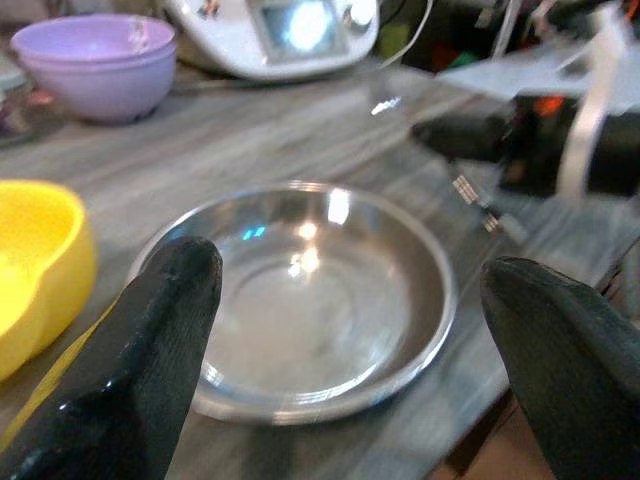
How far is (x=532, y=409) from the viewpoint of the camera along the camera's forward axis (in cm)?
7.9

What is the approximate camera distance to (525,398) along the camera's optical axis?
8.2 centimetres

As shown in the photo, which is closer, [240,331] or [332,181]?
[240,331]

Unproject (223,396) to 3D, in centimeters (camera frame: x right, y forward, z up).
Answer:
(-4.2, 17.1, -6.6)

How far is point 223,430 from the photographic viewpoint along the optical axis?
177 millimetres

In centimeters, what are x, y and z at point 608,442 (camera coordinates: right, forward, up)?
(4.3, 6.1, -3.1)

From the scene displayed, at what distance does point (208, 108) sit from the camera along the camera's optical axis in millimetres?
455

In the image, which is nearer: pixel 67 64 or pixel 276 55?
pixel 67 64

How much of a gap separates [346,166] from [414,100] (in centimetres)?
18.8

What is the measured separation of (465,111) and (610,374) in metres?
0.46

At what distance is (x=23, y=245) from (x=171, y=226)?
0.258 ft

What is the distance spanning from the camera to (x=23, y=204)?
21.5 cm

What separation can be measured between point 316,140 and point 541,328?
0.35 metres

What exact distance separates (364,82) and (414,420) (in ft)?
1.49

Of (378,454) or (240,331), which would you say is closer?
(378,454)

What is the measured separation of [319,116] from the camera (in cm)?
44.8

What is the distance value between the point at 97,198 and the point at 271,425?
0.23m

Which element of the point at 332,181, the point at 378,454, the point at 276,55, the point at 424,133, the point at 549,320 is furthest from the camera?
the point at 276,55

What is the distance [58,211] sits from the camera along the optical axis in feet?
0.70

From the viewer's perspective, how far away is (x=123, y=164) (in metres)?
0.36

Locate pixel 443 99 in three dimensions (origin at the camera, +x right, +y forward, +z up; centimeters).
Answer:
(14.7, 50.2, 16.9)

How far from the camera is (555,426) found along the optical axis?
0.07 metres

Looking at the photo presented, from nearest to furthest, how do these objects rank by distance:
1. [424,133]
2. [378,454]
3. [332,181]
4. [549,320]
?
[549,320]
[378,454]
[424,133]
[332,181]
